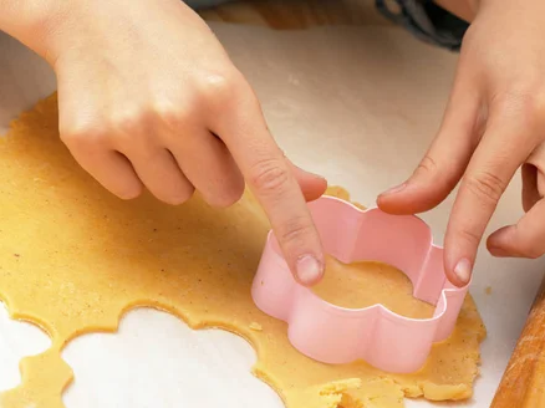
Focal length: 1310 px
larger camera distance the point at (186, 118) or the point at (23, 166): point at (23, 166)
the pink plastic object at pixel (371, 321) distance from viewpoint (inches): 17.8
Distance (the point at (186, 118), the pink plastic object at pixel (371, 321)) (inches): 3.7
distance between the point at (76, 92) and the point at (117, 361) (inches): 3.6
